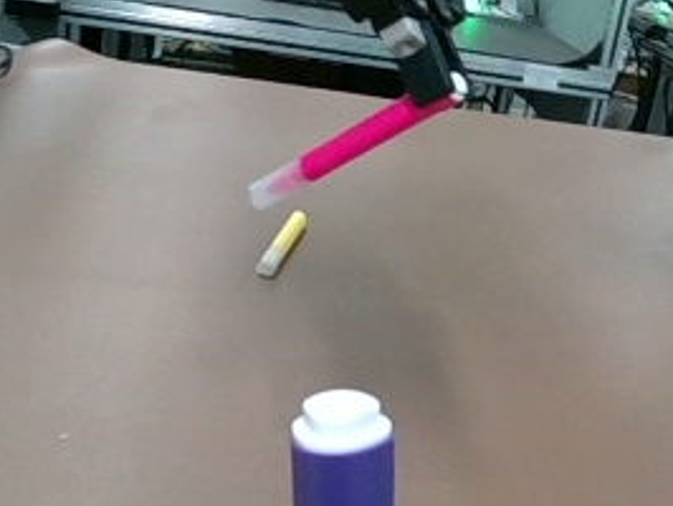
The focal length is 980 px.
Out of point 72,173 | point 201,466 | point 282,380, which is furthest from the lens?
point 72,173

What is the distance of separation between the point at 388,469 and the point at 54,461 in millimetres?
435

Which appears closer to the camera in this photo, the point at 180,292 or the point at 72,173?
the point at 180,292

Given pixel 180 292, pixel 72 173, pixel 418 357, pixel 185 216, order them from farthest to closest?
1. pixel 72 173
2. pixel 185 216
3. pixel 180 292
4. pixel 418 357

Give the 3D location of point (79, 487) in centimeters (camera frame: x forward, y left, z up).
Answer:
(52.9, 13.4, -12.3)

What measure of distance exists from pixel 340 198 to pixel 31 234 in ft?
1.112

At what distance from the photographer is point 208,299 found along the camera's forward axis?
77.0 centimetres

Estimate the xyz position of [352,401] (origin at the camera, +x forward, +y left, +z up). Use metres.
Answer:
(0.149, -0.003, -0.022)

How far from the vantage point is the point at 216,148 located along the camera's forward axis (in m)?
1.160

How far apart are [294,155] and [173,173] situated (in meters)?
0.184

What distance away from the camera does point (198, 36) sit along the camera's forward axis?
6.764 ft

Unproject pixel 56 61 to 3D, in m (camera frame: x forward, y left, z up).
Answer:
(1.468, 0.412, 0.283)

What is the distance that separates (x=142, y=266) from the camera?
2.654 feet

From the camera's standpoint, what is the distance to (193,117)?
50.70 inches

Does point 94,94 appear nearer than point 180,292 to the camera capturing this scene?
No

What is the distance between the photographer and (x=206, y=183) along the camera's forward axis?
3.386ft

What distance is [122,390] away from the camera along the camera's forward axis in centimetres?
62.5

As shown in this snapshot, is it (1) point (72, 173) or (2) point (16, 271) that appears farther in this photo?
(1) point (72, 173)

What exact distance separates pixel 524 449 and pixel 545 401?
72 mm

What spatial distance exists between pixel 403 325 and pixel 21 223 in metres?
0.344

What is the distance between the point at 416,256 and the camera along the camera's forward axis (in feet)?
3.018

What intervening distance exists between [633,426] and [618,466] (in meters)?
0.062

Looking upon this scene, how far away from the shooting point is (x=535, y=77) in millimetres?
2255
